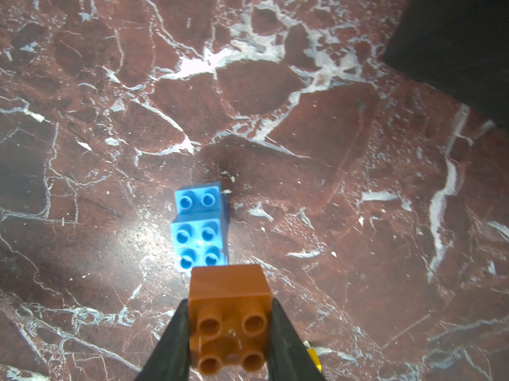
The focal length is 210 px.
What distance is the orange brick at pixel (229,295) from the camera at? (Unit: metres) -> 0.078 m.
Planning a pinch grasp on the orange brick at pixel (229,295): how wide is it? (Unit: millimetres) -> 30 mm
